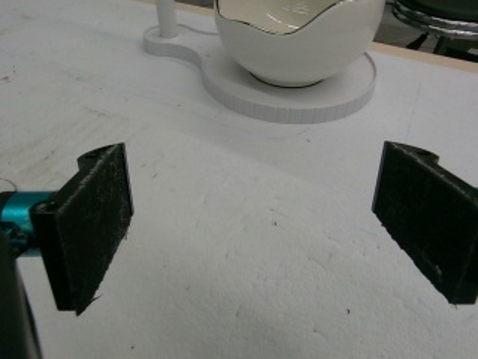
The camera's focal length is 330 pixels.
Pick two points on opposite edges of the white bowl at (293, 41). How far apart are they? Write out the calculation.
True span ≈ 11.4 cm
Opposite edges: (223, 43), (369, 43)
Apparent span = 369 − 223 = 146 px
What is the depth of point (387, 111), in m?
0.283
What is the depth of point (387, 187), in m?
0.102
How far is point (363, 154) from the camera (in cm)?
24.4
